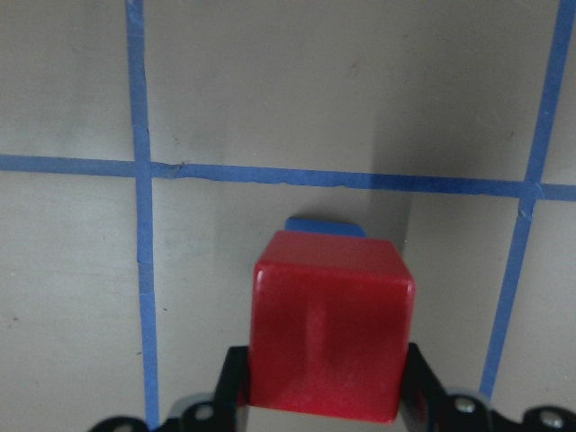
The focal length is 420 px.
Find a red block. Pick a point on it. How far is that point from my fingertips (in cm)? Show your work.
Where the fingertips would meet: pixel (320, 366), depth: about 16.0 cm
Red block: pixel (333, 301), depth: about 12.6 cm
Forward = object depth - fingertip depth = 12.6 - 16.0 = -3.4 cm
Right of the fingertips: about 0.1 cm
Down from the fingertips: about -3.2 cm
Total distance = sqrt(forward^2 + right^2 + down^2) = sqrt((-3.4)^2 + 0.1^2 + (-3.2)^2) = 4.7 cm
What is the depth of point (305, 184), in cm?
25.9
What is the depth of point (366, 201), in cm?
26.1
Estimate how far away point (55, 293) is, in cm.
28.3
